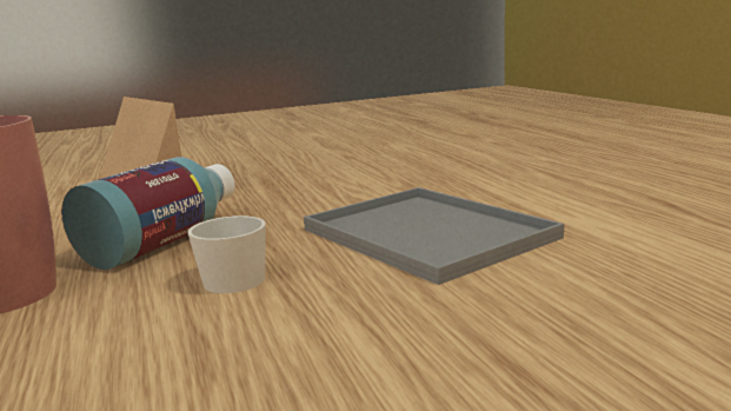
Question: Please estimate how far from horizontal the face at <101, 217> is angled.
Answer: 90 degrees

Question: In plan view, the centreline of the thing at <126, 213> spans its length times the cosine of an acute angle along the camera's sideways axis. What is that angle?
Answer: 62 degrees

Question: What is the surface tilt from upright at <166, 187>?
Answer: 36 degrees

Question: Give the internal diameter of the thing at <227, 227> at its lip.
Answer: 4.2 cm

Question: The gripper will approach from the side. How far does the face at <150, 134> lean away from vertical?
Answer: 27 degrees

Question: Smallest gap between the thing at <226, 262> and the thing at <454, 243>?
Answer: 6.5 cm

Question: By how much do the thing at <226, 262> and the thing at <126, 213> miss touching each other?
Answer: 5.2 cm

